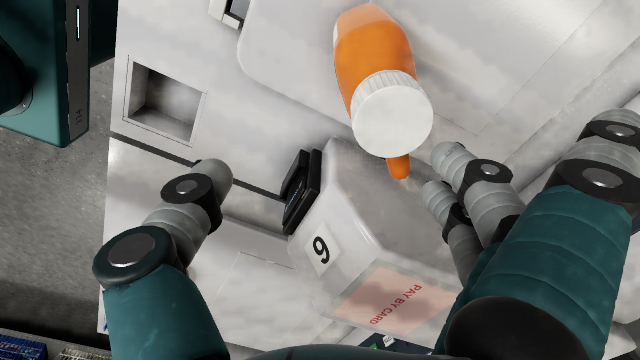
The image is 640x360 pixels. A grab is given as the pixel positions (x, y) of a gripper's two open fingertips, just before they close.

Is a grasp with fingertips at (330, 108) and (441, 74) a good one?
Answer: Yes

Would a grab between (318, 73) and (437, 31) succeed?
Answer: No

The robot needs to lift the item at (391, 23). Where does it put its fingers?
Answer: [[332, 111], [433, 67]]

